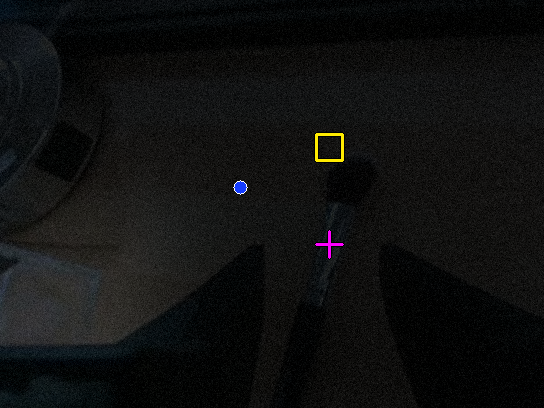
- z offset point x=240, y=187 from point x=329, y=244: 1.1 inches
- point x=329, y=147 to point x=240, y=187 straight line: 2.0 inches
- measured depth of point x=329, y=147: 7.5 inches
